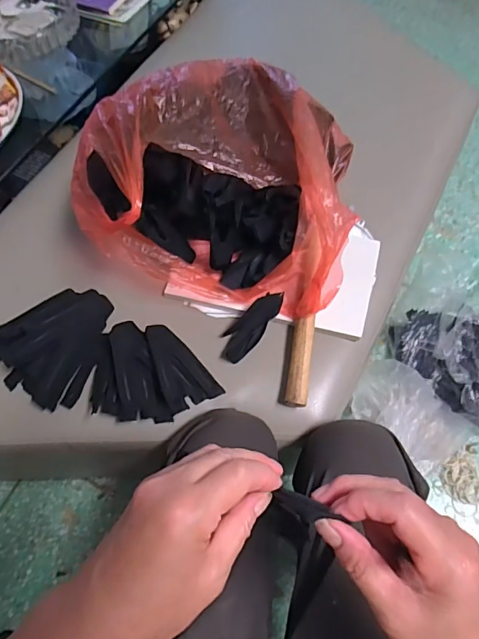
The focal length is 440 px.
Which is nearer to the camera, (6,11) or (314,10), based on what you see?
(6,11)

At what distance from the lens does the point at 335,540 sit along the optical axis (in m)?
0.253

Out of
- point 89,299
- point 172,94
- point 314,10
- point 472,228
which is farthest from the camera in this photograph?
point 472,228

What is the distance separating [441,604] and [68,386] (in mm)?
489

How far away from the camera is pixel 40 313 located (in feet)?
1.934

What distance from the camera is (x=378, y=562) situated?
246 mm

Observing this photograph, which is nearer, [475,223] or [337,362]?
[337,362]

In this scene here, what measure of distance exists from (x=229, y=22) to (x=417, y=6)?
95.1cm

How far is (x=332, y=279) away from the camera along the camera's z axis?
0.569 m

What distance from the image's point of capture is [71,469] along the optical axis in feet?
2.883

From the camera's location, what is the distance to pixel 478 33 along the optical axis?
1.476 metres

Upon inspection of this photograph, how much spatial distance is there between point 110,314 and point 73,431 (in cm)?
16.7

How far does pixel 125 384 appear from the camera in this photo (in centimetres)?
56.1

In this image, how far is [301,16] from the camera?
3.250 ft

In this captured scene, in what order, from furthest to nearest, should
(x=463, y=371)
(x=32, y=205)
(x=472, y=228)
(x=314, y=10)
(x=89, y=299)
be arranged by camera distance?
(x=472, y=228)
(x=314, y=10)
(x=463, y=371)
(x=32, y=205)
(x=89, y=299)

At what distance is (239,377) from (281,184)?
0.259 meters

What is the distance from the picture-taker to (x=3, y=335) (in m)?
0.565

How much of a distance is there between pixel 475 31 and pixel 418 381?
1.332 m

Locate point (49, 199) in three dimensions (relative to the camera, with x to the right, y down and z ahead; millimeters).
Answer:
(-311, -196, 725)

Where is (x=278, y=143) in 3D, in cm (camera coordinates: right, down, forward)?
(5.1, -23.2, 58.3)

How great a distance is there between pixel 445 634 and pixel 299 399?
322 millimetres

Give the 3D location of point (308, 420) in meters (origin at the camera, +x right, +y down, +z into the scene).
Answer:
(0.089, 0.132, 0.576)

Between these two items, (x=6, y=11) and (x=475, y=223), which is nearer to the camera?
(x=6, y=11)
